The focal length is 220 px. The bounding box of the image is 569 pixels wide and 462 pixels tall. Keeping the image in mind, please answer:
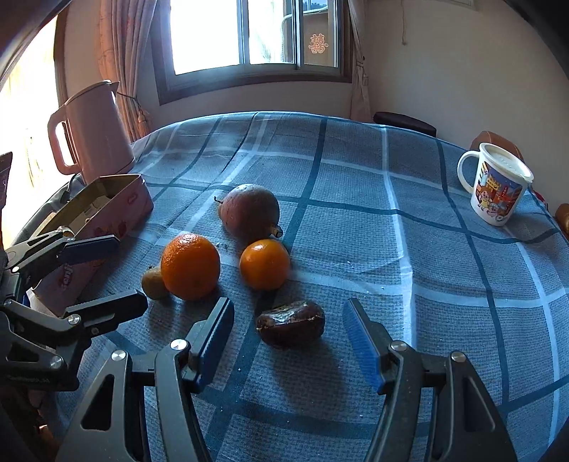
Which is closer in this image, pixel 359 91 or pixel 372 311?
pixel 372 311

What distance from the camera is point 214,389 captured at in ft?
0.343

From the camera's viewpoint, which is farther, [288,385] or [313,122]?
[313,122]

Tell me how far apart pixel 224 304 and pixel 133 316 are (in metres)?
0.059

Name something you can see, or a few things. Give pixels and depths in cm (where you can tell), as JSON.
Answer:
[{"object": "dark wrinkled fruit", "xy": [291, 328], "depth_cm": 10.4}, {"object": "blue checked tablecloth", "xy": [356, 227], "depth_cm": 20.5}, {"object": "mug", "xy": [496, 188]}]

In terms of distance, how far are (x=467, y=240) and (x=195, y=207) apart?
31.9cm

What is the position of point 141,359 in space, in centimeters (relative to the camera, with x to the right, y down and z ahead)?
(-6.0, 4.7, 6.6)

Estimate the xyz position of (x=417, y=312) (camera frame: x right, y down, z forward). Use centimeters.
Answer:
(9.4, 4.9, 13.2)

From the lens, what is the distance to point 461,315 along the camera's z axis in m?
0.129

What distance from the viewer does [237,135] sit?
347mm

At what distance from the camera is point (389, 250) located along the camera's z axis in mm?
180

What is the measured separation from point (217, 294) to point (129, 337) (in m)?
0.082

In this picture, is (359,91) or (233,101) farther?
(359,91)

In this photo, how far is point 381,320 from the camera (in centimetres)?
13.5

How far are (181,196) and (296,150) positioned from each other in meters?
0.182

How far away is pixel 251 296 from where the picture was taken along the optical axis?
15.3 centimetres

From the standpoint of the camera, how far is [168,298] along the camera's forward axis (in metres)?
0.151

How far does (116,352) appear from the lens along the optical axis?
6.0 cm
